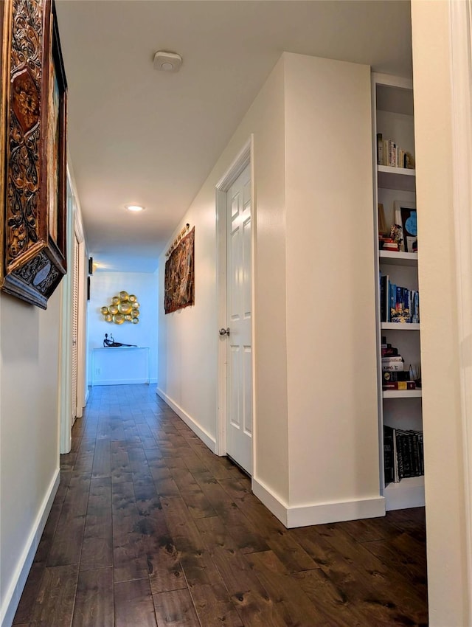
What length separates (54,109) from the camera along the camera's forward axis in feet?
6.04

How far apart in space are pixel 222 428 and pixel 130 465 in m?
0.70

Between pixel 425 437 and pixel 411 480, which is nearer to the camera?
pixel 425 437

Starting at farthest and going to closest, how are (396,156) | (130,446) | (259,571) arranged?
(130,446) > (396,156) > (259,571)

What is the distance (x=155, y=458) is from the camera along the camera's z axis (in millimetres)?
3289

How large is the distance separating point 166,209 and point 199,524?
3.44 meters

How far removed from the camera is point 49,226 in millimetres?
1584

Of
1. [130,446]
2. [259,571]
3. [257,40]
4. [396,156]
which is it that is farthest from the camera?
[130,446]

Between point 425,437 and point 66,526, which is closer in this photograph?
point 425,437

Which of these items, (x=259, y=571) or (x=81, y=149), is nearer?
(x=259, y=571)

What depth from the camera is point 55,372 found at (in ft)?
8.55

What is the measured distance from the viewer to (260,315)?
8.13 feet

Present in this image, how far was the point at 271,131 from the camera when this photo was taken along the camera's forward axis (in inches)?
93.4

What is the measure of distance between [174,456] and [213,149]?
7.50ft

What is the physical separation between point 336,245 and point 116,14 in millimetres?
1404

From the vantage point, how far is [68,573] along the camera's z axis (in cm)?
167

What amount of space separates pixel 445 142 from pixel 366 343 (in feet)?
4.25

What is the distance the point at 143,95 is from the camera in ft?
8.32

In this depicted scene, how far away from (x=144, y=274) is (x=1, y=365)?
805 centimetres

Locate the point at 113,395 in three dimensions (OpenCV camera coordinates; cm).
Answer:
(-192, 129, 707)

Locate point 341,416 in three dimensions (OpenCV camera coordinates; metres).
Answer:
(0.51, 0.50, 2.18)

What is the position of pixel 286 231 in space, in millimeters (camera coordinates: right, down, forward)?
(243, -396, 2158)

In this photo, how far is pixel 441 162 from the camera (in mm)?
1103
